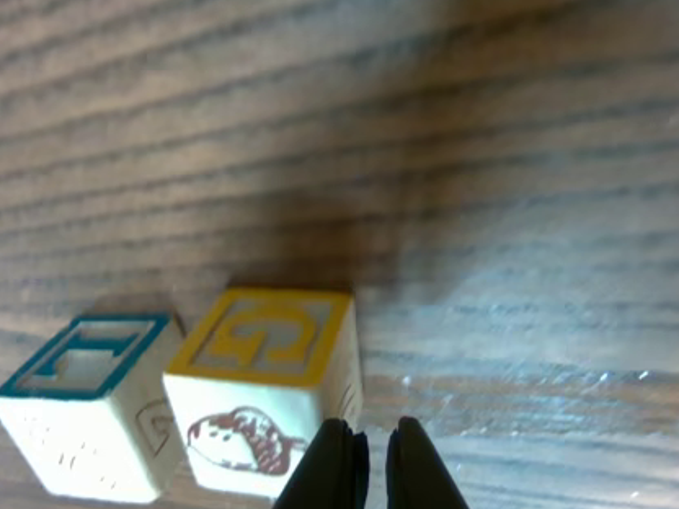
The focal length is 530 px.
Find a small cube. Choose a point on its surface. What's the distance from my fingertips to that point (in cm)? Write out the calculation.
Where the fingertips would meet: pixel (351, 448), depth ≈ 9.5 cm
Small cube: pixel (82, 408), depth ≈ 10.5 cm
Forward = object depth − fingertip depth = 10.5 − 9.5 = 1.0 cm
Right of the fingertips ≈ -5.4 cm
Down from the fingertips ≈ -0.4 cm
Total distance = √(forward² + right² + down²) = √(1.0² + (-5.4)² + (-0.4)²) = 5.5 cm
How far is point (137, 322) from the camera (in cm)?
12.7
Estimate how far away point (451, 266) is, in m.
0.106
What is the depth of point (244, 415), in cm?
9.6
